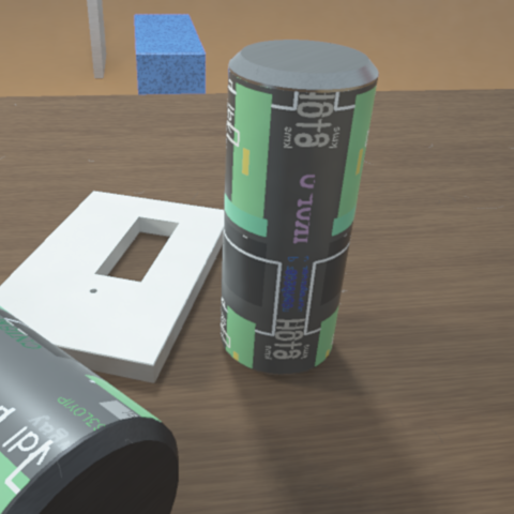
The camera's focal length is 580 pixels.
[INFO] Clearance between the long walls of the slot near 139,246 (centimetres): 3
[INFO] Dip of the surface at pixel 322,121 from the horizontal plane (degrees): 90
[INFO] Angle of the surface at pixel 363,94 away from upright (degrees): 0
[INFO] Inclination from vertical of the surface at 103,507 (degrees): 0
